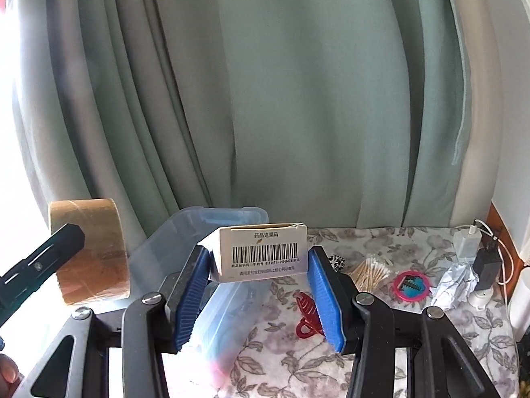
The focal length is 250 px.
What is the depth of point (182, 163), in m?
0.552
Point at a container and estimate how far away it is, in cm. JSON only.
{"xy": [178, 236], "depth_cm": 47.7}
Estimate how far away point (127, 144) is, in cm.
41.7
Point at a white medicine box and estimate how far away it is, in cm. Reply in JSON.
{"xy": [260, 252], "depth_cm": 10.9}
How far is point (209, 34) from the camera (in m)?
0.412
